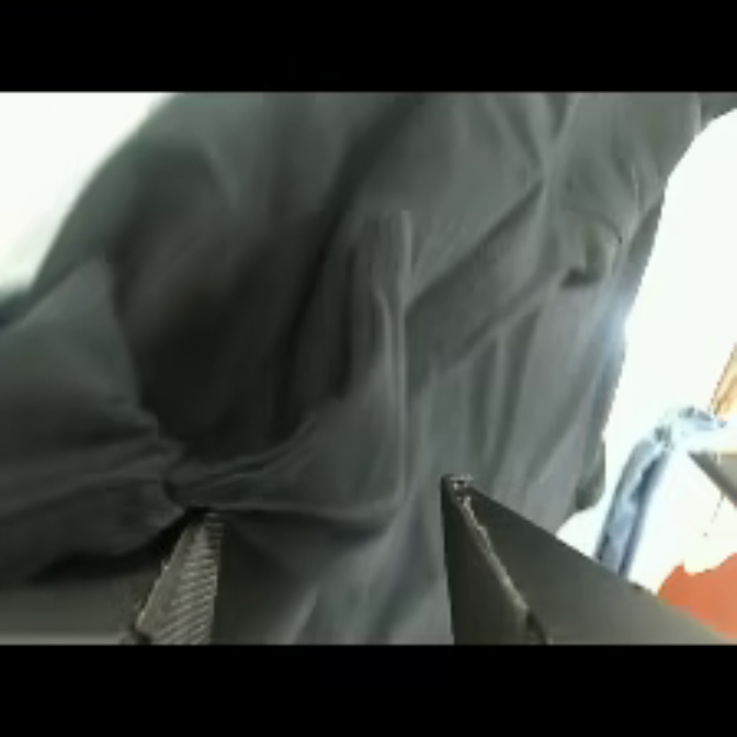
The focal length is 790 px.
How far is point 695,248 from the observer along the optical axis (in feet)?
1.962

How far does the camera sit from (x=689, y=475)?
0.764 metres

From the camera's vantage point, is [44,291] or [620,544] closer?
[44,291]

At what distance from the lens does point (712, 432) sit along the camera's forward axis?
0.765 metres

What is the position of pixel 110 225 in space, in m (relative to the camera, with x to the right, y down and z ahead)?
(-0.057, -0.038, 0.193)

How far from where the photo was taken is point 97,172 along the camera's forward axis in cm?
18.9

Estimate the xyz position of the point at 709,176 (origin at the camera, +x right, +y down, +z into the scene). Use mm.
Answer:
(256, -144, 554)

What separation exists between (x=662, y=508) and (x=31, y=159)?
68.0 centimetres

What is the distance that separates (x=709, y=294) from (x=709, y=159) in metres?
0.174

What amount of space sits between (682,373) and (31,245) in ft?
2.130

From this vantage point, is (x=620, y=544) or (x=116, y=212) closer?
(x=116, y=212)

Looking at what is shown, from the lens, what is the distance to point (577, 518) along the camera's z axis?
61.8cm

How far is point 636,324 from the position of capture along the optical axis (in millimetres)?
553

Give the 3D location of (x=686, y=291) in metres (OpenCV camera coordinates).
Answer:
(0.268, -0.071, 0.618)

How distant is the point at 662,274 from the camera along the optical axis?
0.558 meters

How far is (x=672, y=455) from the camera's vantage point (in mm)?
687

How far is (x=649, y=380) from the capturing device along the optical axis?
2.085 ft

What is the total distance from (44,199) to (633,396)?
526 millimetres

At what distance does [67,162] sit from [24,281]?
2.9 centimetres

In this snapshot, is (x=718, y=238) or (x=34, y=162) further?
(x=718, y=238)

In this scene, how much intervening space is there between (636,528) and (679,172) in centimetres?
33.5
